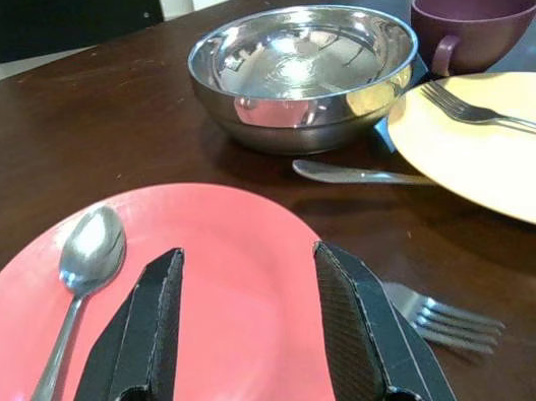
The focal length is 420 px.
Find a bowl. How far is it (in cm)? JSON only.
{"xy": [297, 79], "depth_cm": 35.7}
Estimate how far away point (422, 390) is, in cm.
6.4
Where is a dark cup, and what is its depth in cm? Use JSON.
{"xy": [467, 23], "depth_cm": 32.4}
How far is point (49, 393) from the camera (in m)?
0.201
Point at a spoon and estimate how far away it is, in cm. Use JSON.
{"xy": [92, 259], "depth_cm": 25.4}
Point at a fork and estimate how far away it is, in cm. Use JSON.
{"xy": [460, 110], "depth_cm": 32.8}
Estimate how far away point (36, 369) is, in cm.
21.5
